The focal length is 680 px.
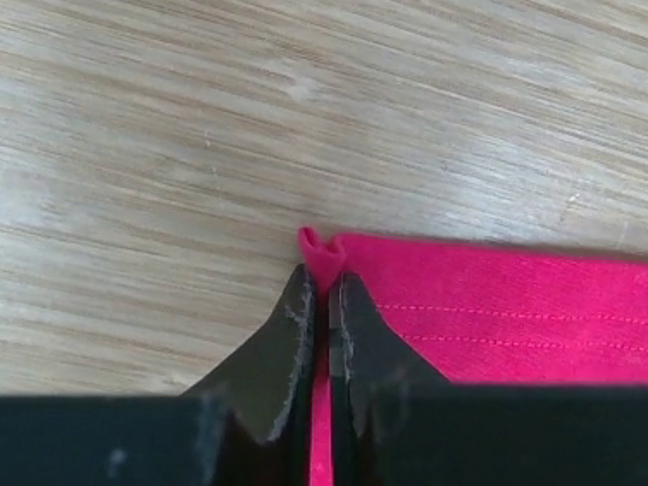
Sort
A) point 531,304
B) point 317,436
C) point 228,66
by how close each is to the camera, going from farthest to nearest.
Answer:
1. point 531,304
2. point 228,66
3. point 317,436

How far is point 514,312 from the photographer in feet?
0.521

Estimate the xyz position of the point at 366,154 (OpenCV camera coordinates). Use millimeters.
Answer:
(9, -19, 146)

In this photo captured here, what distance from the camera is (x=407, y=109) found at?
14.5 cm

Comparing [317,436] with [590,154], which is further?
[590,154]

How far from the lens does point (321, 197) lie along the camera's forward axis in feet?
0.485

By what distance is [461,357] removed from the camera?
6.34 inches

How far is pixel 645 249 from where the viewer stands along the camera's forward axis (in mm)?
160

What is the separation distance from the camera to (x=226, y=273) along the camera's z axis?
0.494 ft

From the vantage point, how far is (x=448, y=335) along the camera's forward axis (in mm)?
159

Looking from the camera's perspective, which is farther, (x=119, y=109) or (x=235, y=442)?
(x=119, y=109)

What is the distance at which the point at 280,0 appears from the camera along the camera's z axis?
135 mm

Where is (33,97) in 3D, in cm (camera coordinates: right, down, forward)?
(-5.8, -2.9, 13.6)

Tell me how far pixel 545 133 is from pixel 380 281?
0.050 m

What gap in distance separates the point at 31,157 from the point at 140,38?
33 millimetres

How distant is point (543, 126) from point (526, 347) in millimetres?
52

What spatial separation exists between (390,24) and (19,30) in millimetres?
74

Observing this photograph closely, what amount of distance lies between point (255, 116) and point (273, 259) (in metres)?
0.032

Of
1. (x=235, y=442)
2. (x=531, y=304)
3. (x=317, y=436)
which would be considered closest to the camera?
(x=235, y=442)

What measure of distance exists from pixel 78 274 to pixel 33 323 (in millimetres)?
15

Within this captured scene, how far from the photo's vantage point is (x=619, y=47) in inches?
5.73

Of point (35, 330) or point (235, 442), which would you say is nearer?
point (235, 442)

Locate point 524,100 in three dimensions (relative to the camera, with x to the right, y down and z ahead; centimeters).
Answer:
(4.4, -3.1, 14.7)
